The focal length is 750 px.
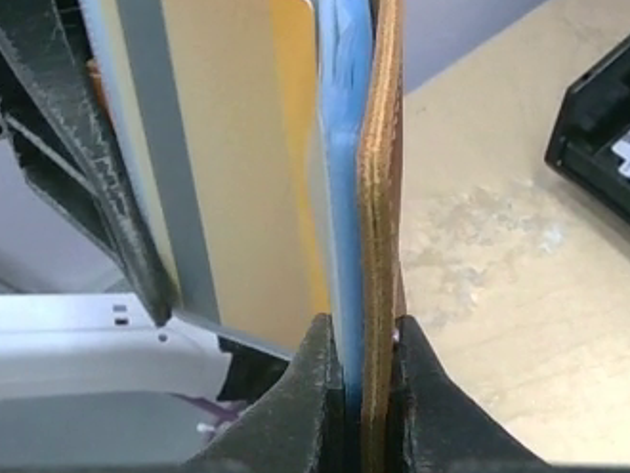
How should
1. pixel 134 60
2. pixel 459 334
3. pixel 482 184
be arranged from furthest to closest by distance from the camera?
pixel 482 184, pixel 459 334, pixel 134 60

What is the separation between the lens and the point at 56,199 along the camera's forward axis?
9.03 inches

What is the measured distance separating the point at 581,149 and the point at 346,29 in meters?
0.498

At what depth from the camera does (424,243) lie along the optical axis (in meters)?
0.649

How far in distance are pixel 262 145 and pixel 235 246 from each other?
2.9 centimetres

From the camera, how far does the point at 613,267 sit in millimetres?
550

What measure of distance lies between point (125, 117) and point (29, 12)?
0.149 ft

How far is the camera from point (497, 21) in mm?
768

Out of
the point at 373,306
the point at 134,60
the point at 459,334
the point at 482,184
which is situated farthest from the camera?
the point at 482,184

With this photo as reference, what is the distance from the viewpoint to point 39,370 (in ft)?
1.475

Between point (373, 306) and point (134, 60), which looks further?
point (134, 60)

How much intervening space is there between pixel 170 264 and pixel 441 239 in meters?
0.478

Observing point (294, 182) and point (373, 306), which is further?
point (294, 182)

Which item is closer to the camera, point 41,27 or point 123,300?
point 41,27

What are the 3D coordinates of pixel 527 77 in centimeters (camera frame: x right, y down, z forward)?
(19.9, -14.9, 68.8)

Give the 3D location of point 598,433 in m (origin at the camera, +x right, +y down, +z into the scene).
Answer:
(0.193, 0.135, 0.495)

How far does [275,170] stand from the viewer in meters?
0.157

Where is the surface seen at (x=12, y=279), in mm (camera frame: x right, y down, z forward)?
(-315, 45, 806)

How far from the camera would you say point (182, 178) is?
0.551ft

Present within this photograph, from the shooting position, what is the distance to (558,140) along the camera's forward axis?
0.571m

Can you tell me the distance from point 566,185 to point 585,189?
4.5 cm

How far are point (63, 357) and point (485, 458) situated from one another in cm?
40.9

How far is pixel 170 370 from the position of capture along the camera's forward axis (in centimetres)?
48.2
